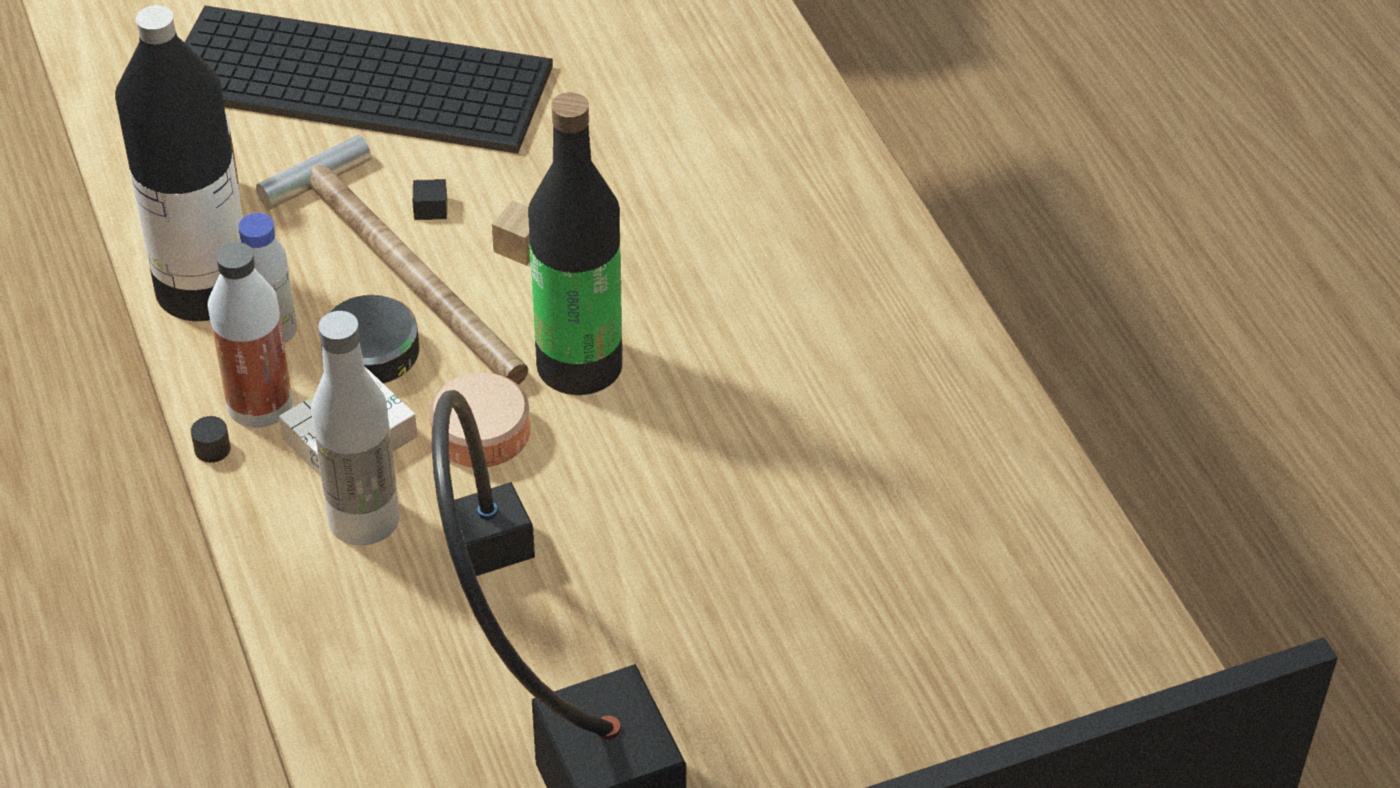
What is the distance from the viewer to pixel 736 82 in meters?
2.586

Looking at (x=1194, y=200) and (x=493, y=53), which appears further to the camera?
(x=1194, y=200)

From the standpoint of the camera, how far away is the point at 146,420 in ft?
10.754

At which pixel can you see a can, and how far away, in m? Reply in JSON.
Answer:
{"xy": [492, 415], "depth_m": 2.241}

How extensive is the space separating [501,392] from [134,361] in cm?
121.5

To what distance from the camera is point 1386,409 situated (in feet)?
10.853

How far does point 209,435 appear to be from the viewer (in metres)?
2.236

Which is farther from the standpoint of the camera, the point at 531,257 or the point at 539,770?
the point at 531,257

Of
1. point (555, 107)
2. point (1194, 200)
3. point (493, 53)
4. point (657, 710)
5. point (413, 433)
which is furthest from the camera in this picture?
point (1194, 200)

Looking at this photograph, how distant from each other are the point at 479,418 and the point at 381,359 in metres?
0.113

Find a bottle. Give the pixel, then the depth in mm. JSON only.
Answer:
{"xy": [575, 261], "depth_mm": 2185}

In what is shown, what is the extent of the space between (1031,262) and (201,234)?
4.833ft

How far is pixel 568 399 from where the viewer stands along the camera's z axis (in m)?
2.302

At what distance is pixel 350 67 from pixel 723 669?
31.21 inches

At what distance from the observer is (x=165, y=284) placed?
2337 mm

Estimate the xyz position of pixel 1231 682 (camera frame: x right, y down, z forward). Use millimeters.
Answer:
(387, 210, 1930)

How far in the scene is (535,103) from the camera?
100.31 inches

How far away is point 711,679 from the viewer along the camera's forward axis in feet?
6.892

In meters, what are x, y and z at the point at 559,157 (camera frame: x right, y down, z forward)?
(-0.113, -0.190, 2.135)
